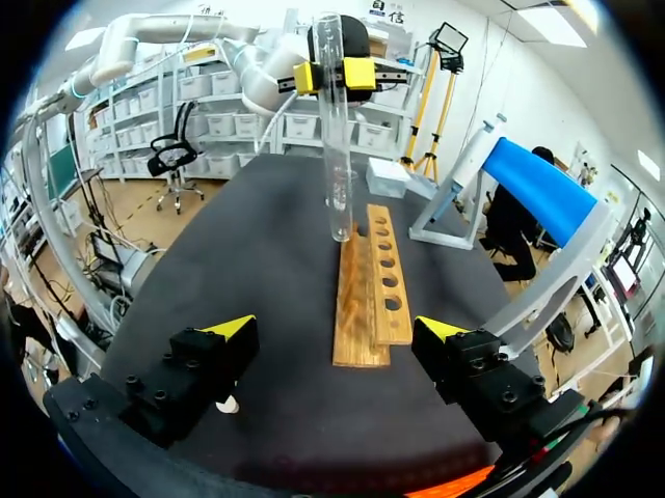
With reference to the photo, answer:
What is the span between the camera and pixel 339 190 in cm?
18.1

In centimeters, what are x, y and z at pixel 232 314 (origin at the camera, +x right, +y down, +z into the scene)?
(-14.1, 9.8, 26.1)

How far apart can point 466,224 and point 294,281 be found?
499mm

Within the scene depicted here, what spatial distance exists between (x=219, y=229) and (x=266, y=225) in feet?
0.318

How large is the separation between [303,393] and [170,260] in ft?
1.019

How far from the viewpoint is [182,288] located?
0.272 metres

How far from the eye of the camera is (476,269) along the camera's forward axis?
401mm

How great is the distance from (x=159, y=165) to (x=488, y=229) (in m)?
2.700

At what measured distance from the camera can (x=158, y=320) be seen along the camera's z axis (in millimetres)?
222

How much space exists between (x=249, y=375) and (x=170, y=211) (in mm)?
2066

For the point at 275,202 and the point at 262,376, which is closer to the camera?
the point at 262,376

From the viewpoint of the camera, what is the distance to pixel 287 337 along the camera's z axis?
251mm

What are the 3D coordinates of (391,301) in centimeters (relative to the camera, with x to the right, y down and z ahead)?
(8.4, 9.0, 32.1)

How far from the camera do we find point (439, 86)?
5.583 feet

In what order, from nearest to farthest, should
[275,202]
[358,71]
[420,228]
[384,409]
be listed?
[358,71]
[384,409]
[420,228]
[275,202]

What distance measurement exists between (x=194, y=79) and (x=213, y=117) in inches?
18.89

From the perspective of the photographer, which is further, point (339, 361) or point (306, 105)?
point (306, 105)

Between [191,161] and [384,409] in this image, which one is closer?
[384,409]

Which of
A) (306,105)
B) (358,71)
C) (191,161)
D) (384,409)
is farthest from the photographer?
(306,105)

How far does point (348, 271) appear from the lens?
0.334 metres

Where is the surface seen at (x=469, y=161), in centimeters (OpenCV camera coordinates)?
(20.6, -12.7, 28.0)

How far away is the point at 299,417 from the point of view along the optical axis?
175mm

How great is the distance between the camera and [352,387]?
0.693ft
